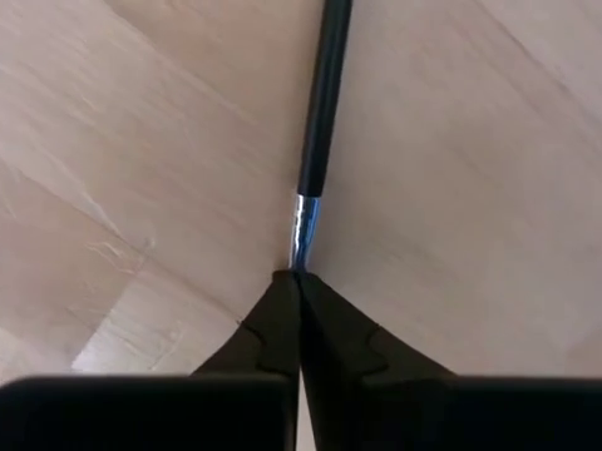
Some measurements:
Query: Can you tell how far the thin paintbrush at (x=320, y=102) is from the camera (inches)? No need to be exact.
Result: 3 in.
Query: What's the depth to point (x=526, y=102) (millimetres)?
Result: 94 mm.
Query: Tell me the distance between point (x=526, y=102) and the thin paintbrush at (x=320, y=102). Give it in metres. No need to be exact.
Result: 0.05 m.
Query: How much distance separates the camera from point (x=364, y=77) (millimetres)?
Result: 89 mm.
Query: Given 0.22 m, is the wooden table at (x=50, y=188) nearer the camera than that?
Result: Yes.
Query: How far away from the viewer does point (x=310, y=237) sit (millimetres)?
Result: 102 mm.
